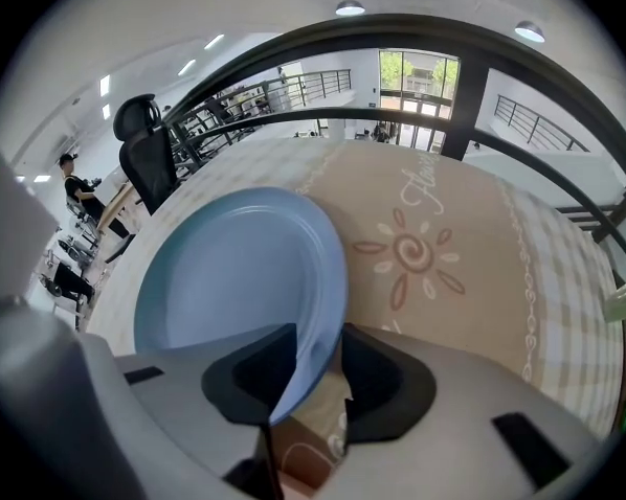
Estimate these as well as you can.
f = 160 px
Q: What's the distance to the surface at (x=406, y=291) from the camera position (centimetres)?
A: 12.2 centimeters.
Q: From the camera, how far is the surface at (x=426, y=211) (centimetres)?
A: 16.1 centimeters.
Q: Work out how far the surface at (x=300, y=106) is from the camera's viewpoint. I need it in centimetres.
A: 325.1 centimeters.
Q: Answer this for the image: the surface at (x=329, y=232) closer to the camera than the surface at (x=245, y=249)? Reply YES or NO.
A: YES.
Q: I'd like the distance from the camera to the surface at (x=371, y=157). I need it in centimetres.
A: 24.2 centimeters.
Q: what is distance of the surface at (x=408, y=113) to the camera
I need it in centimetres.
A: 27.2 centimeters.
Q: What's the length of the vector from the surface at (x=406, y=291) to the surface at (x=300, y=106) (centimetres)?
A: 490.6 centimeters.
